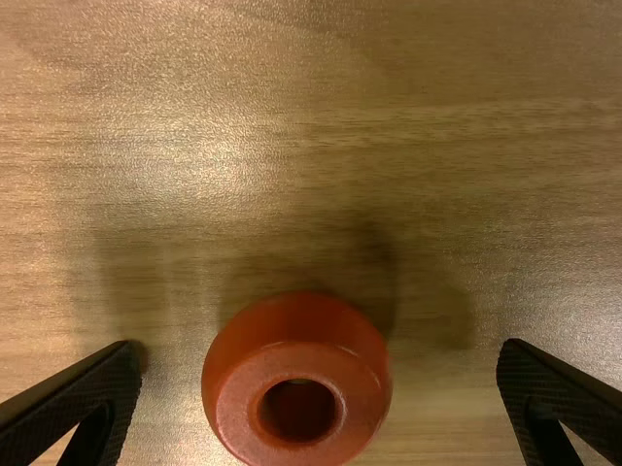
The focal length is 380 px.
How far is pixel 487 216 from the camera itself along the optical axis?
0.089 m

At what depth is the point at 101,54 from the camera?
73 mm

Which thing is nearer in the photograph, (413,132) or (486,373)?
(413,132)

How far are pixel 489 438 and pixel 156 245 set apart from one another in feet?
0.359

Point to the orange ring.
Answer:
(296, 364)

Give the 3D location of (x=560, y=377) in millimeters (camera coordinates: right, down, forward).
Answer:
(43, 26, 66)

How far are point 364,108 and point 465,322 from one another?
0.198 ft

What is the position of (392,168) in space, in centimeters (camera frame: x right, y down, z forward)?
(1.7, -1.4, 8.4)

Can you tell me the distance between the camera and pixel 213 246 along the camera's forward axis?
0.287 ft

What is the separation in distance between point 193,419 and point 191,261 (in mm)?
47

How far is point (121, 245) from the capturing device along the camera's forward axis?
86 millimetres

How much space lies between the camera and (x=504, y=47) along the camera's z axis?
7.7cm

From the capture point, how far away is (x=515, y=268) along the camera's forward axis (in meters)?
0.094

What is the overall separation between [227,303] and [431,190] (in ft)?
0.180

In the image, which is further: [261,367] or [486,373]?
[486,373]

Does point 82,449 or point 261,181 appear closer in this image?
point 82,449

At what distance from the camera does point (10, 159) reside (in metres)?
0.078

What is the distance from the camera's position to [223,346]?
0.079 metres
